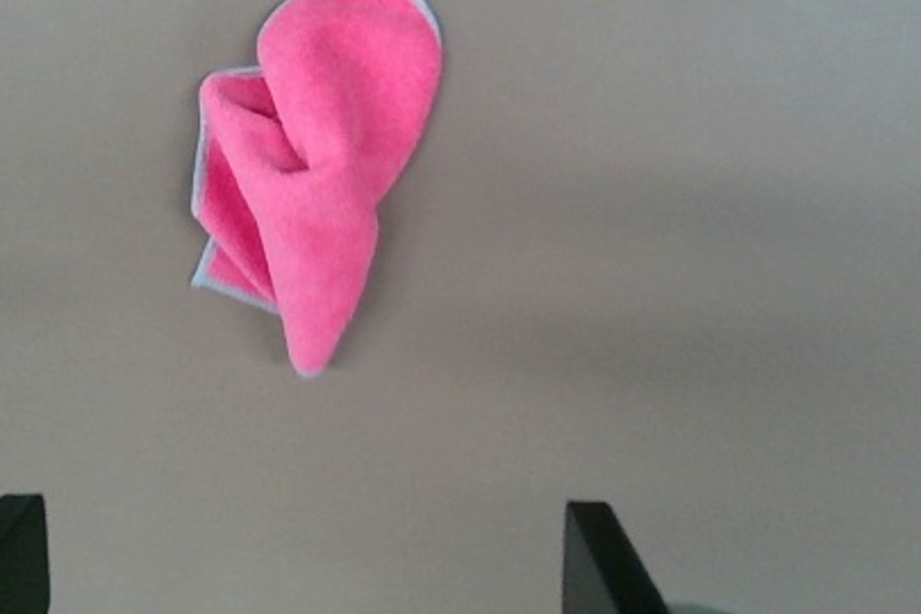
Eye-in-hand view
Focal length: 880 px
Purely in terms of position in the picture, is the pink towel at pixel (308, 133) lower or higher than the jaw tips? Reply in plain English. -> The pink towel at pixel (308, 133) is higher in the picture.
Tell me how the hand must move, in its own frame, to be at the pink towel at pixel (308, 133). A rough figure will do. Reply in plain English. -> To land the fingertips on the pink towel, translate the gripper 20mm left, 59mm up and 305mm forward.
